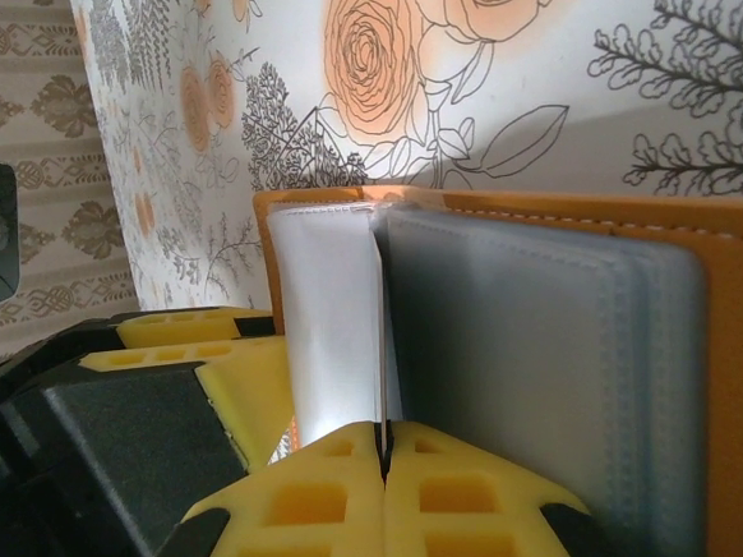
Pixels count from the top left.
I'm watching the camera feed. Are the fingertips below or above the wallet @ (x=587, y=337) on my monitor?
Below.
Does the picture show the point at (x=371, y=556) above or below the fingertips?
Below.
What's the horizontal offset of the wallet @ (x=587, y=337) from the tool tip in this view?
1.0 in right.
